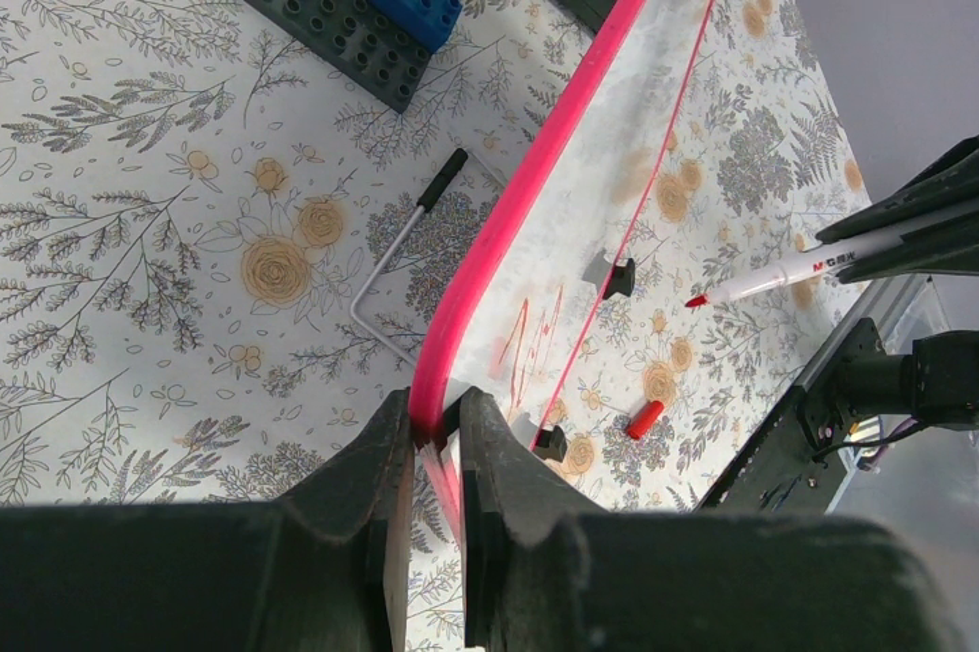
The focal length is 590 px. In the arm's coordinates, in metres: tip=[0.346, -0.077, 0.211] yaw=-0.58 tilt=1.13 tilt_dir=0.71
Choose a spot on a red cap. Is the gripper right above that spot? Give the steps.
Red cap: pixel (646, 417)
Going straight down, the gripper lands at: (262, 420)
Offset right in the image ≈ 0.299 m
Offset up in the image ≈ 0.008 m
Image right, in the arm's axes = (cos(yaw), sin(yaw)) = (cos(-0.58), sin(-0.58)) = (0.836, -0.548)
Image up, in the arm's axes = (-sin(yaw), cos(yaw)) = (0.548, 0.836)
Move = offset right × image right + offset up × image up = 0.299 × (0.836, -0.548) + 0.008 × (0.548, 0.836) = (0.254, -0.157) m
New position = tip + move = (0.346, -0.077) + (0.254, -0.157) = (0.600, -0.234) m
Length of the move = √(0.254² + (-0.157)²) = 0.299 m
Lined up (within 0.02 m)? 0.299 ≥ 0.02, so no
